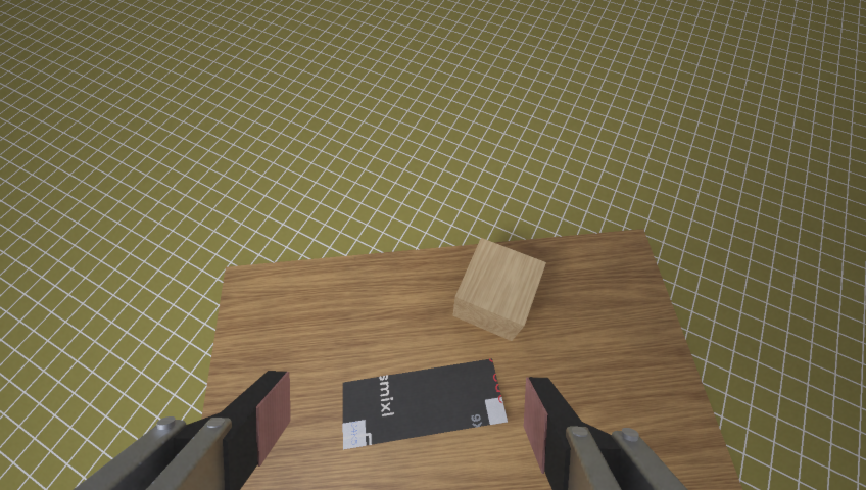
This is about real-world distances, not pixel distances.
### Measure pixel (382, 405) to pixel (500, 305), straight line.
about 127mm

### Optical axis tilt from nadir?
about 26 deg

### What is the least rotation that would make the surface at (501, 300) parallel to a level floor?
about 0 deg

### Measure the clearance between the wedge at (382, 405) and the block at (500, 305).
about 21mm

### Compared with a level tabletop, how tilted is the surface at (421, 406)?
about 10 deg

